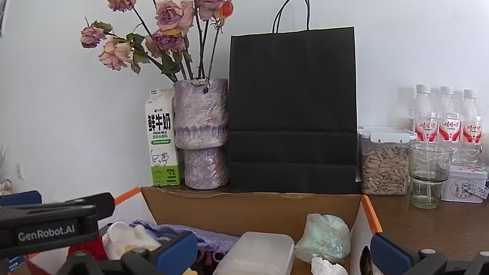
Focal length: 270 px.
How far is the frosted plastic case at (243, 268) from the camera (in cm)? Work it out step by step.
True size ≈ 6.9 cm
Edges: (217, 266), (290, 272)
Size in pixels = √((290 - 217)² + (272 - 266)²) = 73 px
Distance = focal length × true size / size in pixels = 270 × 6.9 / 73 = 25.5 cm
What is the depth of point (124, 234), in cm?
22.5
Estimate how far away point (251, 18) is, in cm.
57.8
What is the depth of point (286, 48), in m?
0.495
